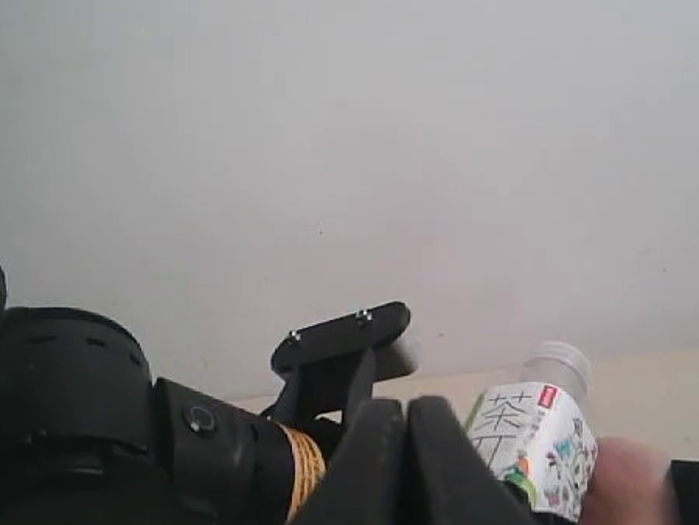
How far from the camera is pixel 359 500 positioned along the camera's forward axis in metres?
0.087

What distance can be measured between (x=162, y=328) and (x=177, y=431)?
1.835ft

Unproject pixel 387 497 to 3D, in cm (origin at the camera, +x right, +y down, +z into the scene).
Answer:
(0.4, 2.7, 8.8)

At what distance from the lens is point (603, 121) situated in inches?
24.99

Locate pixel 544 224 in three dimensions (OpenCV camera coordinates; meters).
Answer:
(0.175, -0.034, 0.679)

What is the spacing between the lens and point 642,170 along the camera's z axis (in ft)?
2.112

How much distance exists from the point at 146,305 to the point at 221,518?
0.556 m

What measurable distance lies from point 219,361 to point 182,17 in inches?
13.34

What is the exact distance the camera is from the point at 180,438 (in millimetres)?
254

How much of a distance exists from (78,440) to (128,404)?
0.072ft

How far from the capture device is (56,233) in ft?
2.549

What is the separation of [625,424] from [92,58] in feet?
1.824

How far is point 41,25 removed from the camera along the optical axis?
69.6 cm

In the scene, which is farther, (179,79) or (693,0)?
(179,79)

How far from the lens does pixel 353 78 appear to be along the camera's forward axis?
26.03 inches

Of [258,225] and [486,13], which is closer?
[486,13]

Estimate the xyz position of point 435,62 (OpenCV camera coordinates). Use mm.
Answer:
(73, -169, 642)

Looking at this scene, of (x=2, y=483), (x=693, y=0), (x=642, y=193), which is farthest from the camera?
(x=642, y=193)

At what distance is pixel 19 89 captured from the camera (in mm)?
724

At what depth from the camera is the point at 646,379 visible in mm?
664

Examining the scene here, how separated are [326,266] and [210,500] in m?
0.487

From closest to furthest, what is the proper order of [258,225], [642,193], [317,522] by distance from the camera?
[317,522] → [642,193] → [258,225]

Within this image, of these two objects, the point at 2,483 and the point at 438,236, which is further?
the point at 438,236
